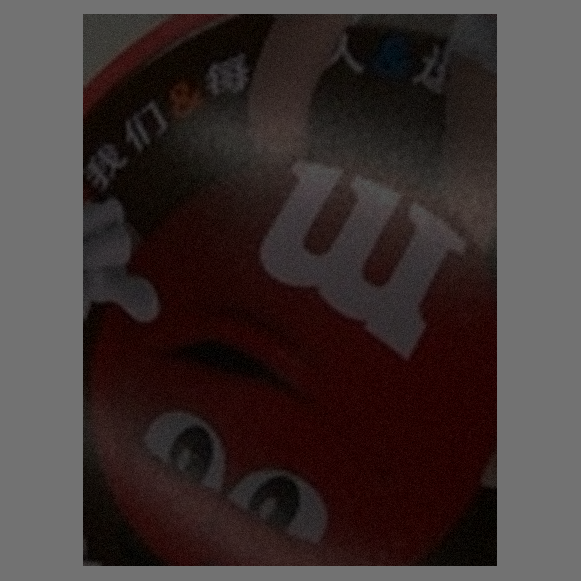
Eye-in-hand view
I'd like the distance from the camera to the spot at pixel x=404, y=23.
7.4 cm

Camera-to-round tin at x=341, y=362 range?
7.1 cm

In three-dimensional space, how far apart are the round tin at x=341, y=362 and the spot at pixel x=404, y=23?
2.7 cm

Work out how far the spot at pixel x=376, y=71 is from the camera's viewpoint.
7.4 cm

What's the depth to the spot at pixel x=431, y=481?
6.8 cm

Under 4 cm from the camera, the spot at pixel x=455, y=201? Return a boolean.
false

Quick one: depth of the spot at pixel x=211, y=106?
7.7 cm

